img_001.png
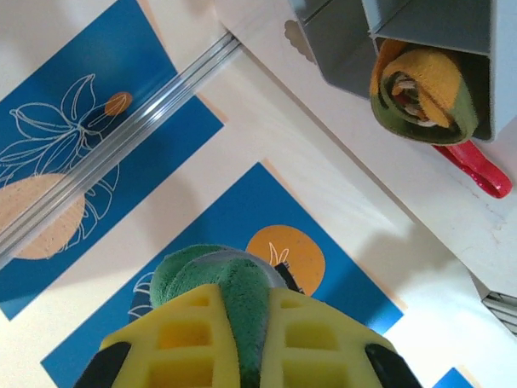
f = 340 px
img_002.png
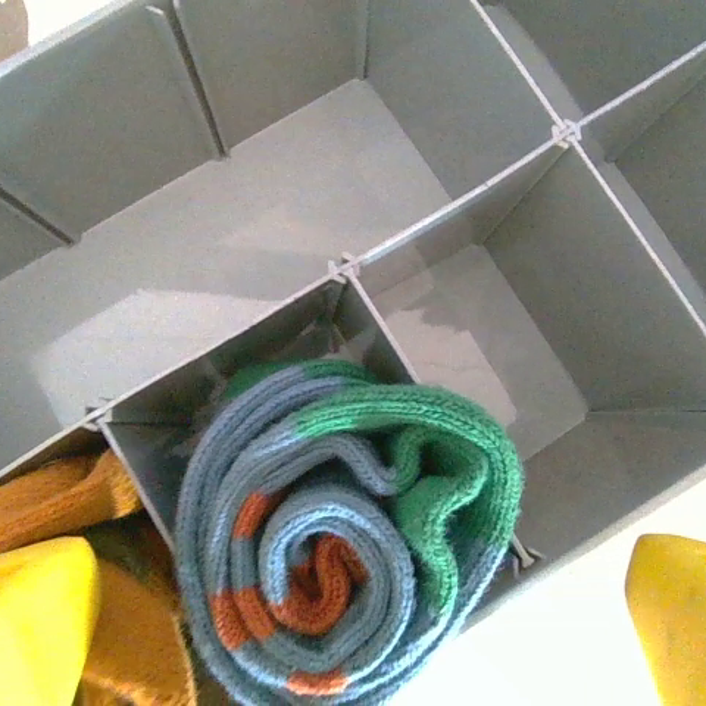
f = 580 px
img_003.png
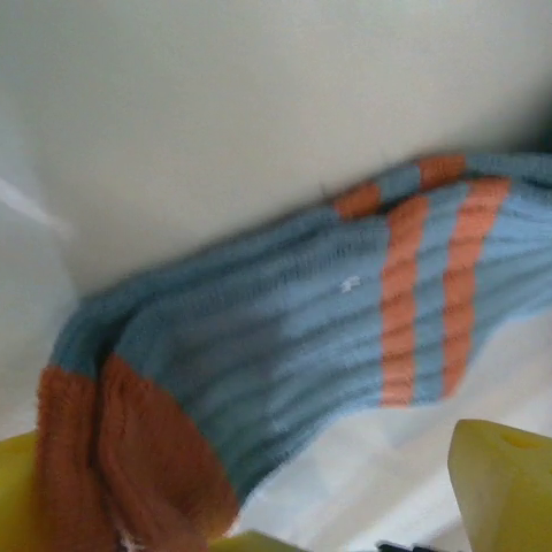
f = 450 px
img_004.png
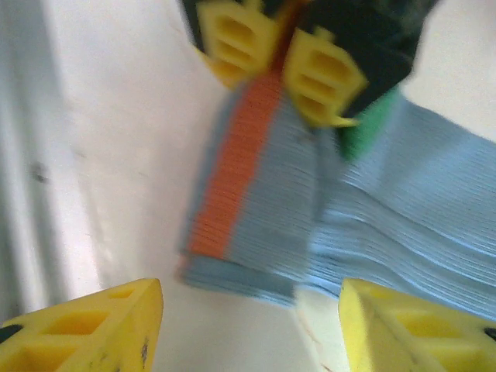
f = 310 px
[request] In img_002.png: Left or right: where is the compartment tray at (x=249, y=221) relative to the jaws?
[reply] left
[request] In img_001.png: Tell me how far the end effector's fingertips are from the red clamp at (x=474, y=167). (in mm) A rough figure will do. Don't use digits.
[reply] three hundred twenty-nine millimetres
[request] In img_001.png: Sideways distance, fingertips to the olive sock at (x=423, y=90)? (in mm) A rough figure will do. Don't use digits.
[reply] ninety-five millimetres right
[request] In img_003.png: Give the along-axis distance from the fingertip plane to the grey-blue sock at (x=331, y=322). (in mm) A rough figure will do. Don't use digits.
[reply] thirty millimetres
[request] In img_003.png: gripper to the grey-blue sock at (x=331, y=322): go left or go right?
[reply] right
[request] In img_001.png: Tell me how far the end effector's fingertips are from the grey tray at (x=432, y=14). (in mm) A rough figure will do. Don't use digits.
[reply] one hundred ninety-seven millimetres
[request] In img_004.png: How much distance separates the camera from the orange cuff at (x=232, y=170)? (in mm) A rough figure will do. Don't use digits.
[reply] ninety-two millimetres
